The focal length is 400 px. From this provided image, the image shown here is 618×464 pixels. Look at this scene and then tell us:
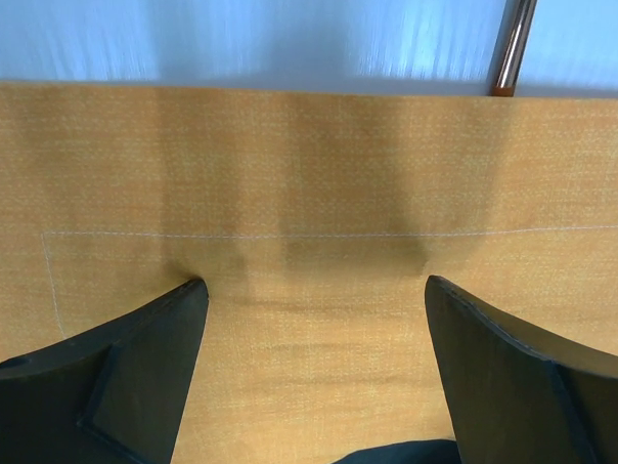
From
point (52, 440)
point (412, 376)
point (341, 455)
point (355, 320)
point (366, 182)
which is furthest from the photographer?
point (341, 455)

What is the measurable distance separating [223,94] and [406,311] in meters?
0.110

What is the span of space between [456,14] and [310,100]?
0.143ft

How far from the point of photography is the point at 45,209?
121 mm

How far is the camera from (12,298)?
0.446 feet

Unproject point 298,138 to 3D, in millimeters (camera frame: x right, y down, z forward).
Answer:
(-3, -27, 118)

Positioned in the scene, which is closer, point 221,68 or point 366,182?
point 221,68

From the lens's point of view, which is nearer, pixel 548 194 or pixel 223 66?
pixel 223 66

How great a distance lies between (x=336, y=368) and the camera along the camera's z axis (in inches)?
6.92

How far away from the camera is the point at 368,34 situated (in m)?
0.103

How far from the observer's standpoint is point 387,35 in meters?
0.104

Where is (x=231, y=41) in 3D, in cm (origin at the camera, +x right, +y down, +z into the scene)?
(-1.9, -4.8, 10.1)

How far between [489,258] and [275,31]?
0.372 ft

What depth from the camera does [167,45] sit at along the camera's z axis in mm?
100

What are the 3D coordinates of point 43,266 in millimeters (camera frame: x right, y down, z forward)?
(-88, 12, 131)

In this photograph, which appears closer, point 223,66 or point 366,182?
point 223,66

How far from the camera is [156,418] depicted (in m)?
0.103

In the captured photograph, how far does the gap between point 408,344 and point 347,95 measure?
0.367 ft

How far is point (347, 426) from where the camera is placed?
20.1 cm

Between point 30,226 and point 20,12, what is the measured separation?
0.061 m

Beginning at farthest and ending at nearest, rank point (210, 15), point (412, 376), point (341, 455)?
point (341, 455)
point (412, 376)
point (210, 15)

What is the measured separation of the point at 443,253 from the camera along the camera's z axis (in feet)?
0.494
